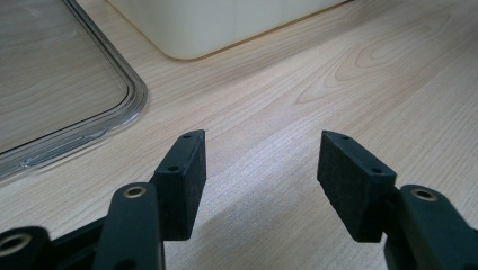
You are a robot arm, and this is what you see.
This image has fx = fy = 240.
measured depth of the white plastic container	6.9 inches
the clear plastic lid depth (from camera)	6.8 inches
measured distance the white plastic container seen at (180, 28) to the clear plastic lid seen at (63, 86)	3.7 inches
